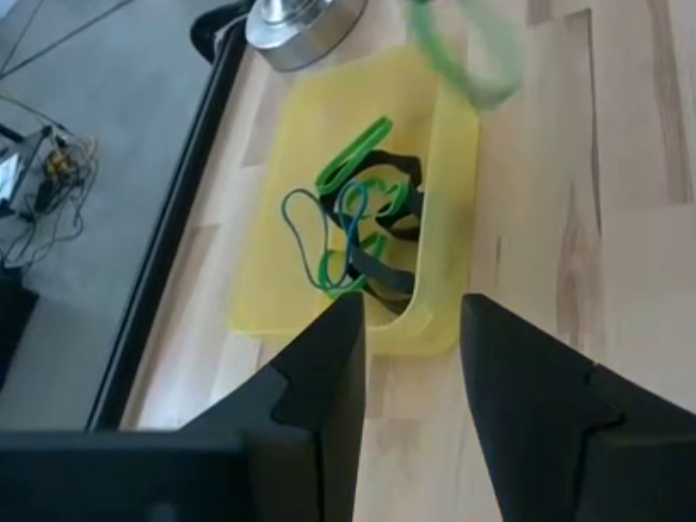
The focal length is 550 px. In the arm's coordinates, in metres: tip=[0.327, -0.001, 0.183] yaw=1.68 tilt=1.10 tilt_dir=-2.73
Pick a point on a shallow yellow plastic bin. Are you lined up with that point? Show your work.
Shallow yellow plastic bin: pixel (387, 85)
Where the gripper would land if it went straight down: (600, 493)
Gap right in the picture ≈ -0.068 m
Gap up in the picture ≈ 0.256 m
Picture right, in the arm's axes = (cos(yaw), sin(yaw)) = (cos(1.68), sin(1.68)) = (-0.109, 0.994)
Picture up, in the arm's axes = (-sin(yaw), cos(yaw)) = (-0.994, -0.109)
Move = gap right · picture right + gap up · picture up = -0.068 · (-0.109, 0.994) + 0.256 · (-0.994, -0.109) = (-0.247, -0.095) m
New position = tip + move = (0.327, -0.001) + (-0.247, -0.095) = (0.080, -0.096) m
Length of the move = √((-0.247)² + (-0.095)²) = 0.265 m
Lined up (within 0.02 m)? 0.265 ≥ 0.02, so no
